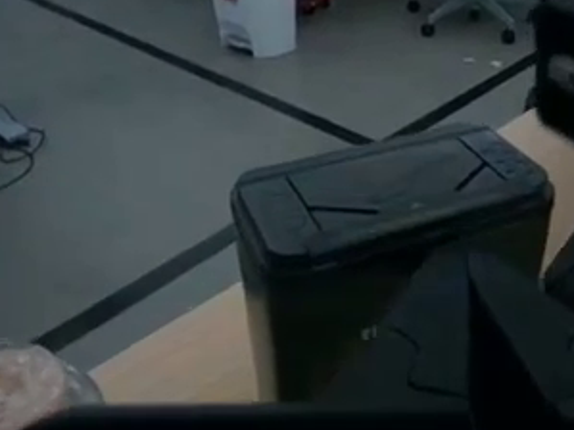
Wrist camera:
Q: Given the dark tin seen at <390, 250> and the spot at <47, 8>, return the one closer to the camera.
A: Pretty sure it's the dark tin seen at <390, 250>.
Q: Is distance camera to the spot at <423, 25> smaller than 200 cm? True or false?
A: False.
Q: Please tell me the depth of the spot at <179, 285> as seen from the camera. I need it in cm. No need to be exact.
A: 162 cm from the camera.
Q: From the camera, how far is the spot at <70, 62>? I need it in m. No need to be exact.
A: The camera is 2.80 m from the spot at <70, 62>.
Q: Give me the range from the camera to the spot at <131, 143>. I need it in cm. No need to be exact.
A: Depth: 220 cm.
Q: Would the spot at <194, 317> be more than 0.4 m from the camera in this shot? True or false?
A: False.
